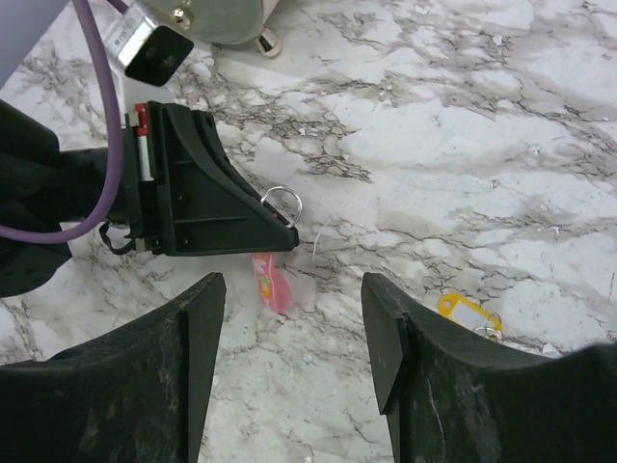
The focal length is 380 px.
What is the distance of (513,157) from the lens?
31.8 cm

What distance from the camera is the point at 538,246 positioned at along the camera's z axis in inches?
11.48

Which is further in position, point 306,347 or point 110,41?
point 306,347

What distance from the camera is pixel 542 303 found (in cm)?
27.8

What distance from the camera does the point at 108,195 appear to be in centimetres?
22.9

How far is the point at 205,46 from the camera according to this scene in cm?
45.4

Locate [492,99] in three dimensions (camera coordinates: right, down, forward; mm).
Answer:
(164, -121, 340)

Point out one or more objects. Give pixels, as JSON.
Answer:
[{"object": "pink keyring", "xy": [273, 283]}]

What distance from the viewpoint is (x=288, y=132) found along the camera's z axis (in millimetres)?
384

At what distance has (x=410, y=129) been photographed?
351mm

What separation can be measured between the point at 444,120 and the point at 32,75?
0.555 m

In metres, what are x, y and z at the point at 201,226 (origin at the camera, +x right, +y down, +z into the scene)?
(-0.074, -0.005, 0.260)

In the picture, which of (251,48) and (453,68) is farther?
(251,48)

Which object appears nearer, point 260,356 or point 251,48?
point 260,356

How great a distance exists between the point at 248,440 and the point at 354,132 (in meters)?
0.284

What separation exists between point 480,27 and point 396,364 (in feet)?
1.274

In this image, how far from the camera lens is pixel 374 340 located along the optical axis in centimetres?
12.5

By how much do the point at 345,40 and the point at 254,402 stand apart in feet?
1.202
